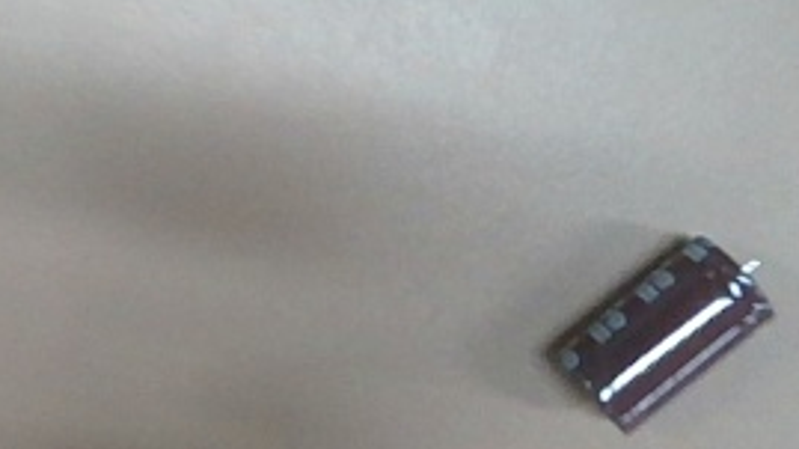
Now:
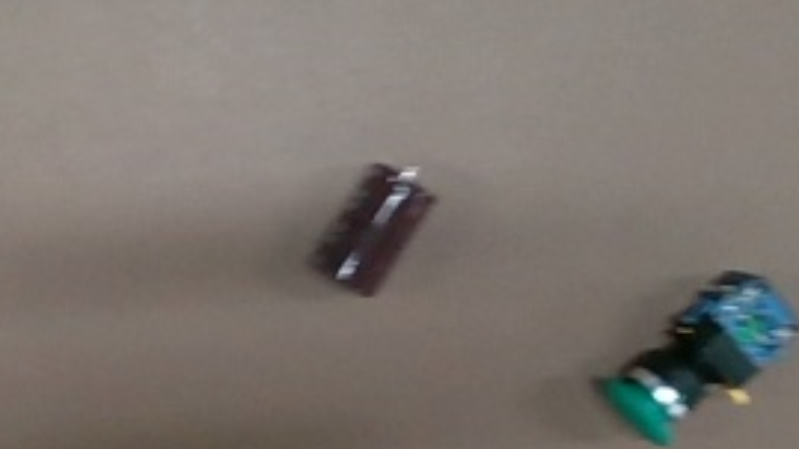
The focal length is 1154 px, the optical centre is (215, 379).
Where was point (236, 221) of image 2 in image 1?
[455, 261]
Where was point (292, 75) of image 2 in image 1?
[610, 69]
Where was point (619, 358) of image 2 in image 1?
out of view
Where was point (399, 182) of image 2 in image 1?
[734, 280]
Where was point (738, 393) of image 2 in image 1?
out of view
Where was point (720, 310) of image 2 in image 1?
out of view
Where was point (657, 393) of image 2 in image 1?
out of view
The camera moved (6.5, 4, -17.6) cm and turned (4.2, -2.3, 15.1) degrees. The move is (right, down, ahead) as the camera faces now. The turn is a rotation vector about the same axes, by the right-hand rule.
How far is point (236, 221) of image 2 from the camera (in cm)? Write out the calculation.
Match in image 1: (455, 261)
Lens distortion: small
With the camera's turn undone = (455, 261) rotated by (-4.2, 2.3, -15.1) degrees = (473, 280)
Disparity in x = 473 − 236 = 237 px
Pixels from centre = 473 − 215 = 258 px
Depth = (focal length × move right − pixels from centre × move ahead) / disparity = (1154 × 6.5 − 258 × (-17.6)) / 237 = (7501 − (-4540.8)) / 237 = 12041.8 / 237 = 50.8 cm
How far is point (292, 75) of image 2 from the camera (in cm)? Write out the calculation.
Match in image 1: (610, 69)
Lens distortion: small
With the camera's turn undone = (610, 69) rotated by (-4.2, 2.3, -15.1) degrees = (570, 57)
Disparity in x = 570 − 292 = 278 px
Pixels from centre = 570 − 215 = 355 px
Depth = (focal length × move right − pixels from centre × move ahead) / disparity = (1154 × 6.5 − 355 × (-17.6)) / 278 = (7501 − (-6248)) / 278 = 13749 / 278 = 49.5 cm
